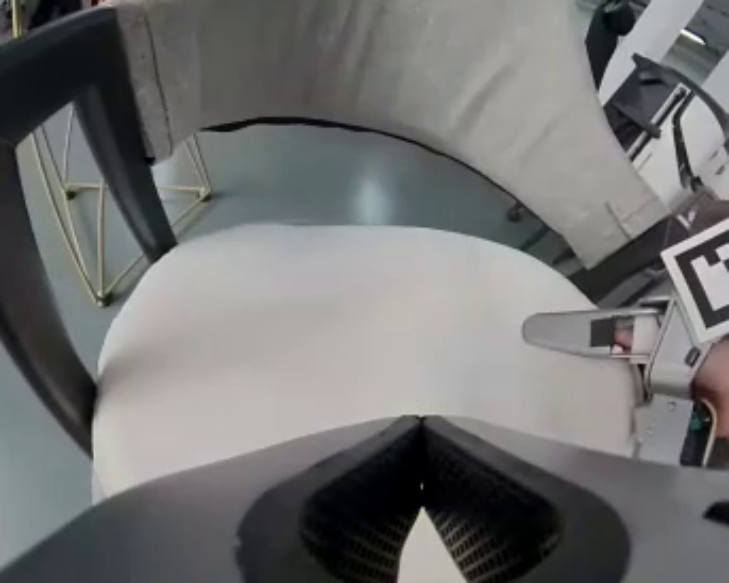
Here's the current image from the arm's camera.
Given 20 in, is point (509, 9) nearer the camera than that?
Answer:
yes
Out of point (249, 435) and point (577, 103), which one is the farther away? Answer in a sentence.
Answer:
I think point (577, 103).
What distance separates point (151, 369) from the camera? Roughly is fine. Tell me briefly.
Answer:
About 8 in from the camera.
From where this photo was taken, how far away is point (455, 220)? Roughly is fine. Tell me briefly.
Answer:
49 in or so.
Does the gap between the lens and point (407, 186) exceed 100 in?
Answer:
no
